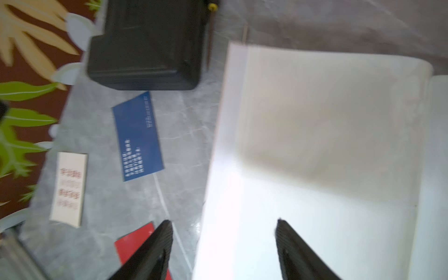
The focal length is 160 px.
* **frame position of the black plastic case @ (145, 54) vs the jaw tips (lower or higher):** Higher
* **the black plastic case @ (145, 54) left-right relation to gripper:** Left
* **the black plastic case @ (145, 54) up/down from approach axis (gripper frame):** 8.9 centimeters up
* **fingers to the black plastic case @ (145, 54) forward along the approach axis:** 18.9 centimeters
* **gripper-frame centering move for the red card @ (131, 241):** 17.0 centimeters left, 19.7 centimeters down
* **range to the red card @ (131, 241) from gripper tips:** 28.4 centimeters
